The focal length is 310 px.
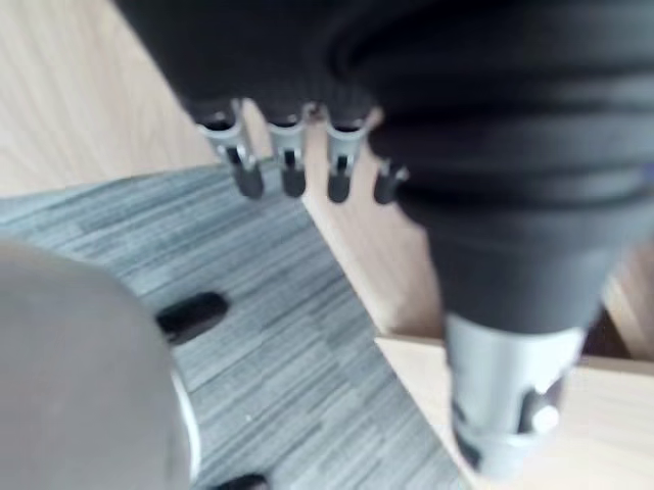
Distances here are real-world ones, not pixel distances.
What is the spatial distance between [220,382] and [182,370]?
0.065 metres

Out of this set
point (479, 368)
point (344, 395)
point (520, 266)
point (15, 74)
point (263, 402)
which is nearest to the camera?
point (520, 266)

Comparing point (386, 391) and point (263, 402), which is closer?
point (263, 402)

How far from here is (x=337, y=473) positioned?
0.587m

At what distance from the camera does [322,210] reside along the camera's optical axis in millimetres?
617

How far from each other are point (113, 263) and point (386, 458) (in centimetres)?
62.8

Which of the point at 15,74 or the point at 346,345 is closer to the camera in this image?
the point at 15,74

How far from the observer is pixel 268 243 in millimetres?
605

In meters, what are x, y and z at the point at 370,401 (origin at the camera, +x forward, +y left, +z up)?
(0.636, -0.073, -0.309)

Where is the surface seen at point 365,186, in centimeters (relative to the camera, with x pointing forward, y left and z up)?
(63.7, -6.3, 13.6)

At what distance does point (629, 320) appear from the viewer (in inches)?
10.94

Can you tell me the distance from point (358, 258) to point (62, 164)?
0.461 metres

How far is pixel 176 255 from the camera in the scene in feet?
1.767

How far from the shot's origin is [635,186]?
3.9 cm

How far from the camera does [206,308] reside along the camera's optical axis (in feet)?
1.747

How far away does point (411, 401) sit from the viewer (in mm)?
674

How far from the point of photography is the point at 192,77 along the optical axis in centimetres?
6.9

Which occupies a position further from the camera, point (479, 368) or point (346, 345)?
point (346, 345)

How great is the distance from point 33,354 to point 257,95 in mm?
95

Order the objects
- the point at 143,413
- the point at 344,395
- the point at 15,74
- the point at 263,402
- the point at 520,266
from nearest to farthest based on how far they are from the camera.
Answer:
the point at 520,266 → the point at 143,413 → the point at 15,74 → the point at 263,402 → the point at 344,395

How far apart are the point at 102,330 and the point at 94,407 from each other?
25 millimetres

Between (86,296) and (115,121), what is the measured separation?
30.9cm

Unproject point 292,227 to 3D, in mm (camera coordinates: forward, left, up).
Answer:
(630, 86, 52)
